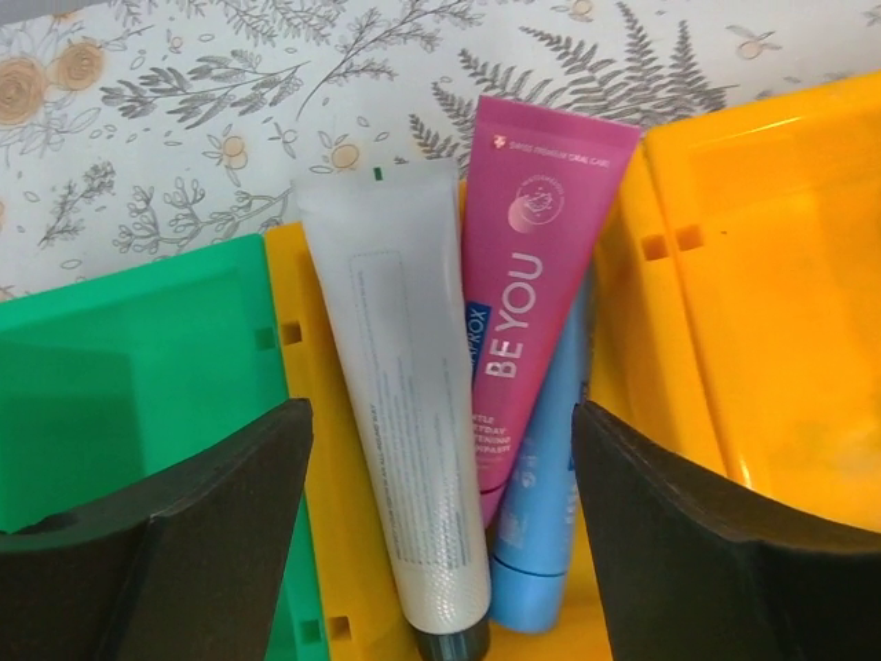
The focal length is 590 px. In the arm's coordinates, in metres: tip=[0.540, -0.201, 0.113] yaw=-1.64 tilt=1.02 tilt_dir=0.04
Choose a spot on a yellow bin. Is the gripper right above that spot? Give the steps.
Yellow bin: at (339, 536)
Spot straight below the gripper: (461, 412)
Gap right in the image ≈ -0.035 m
Gap up in the image ≈ -0.038 m
Image right, in the arm's axes = (cos(yaw), sin(yaw)) = (cos(-1.64), sin(-1.64)) = (-0.069, -0.998)
Image up, in the arm's axes = (-sin(yaw), cos(yaw)) = (0.998, -0.069)
Move = gap right × image right + gap up × image up = -0.035 × (-0.069, -0.998) + (-0.038) × (0.998, -0.069) = (-0.036, 0.038) m
Target = tip + move = (0.540, -0.201) + (-0.036, 0.038) = (0.504, -0.163) m
Length of the move = √((-0.036)² + 0.038²) = 0.052 m
Lined up (within 0.02 m)? 0.052 ≥ 0.02, so no
